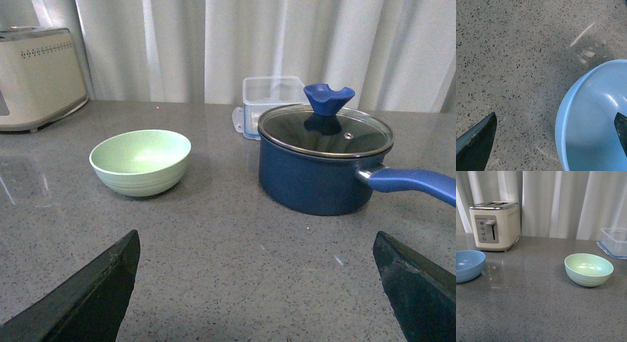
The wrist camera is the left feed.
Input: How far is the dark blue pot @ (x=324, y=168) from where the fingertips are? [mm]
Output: 233 millimeters.
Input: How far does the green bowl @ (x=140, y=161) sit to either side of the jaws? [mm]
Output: 145 millimeters to the left.
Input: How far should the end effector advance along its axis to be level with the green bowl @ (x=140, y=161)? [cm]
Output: 31.6 centimeters.
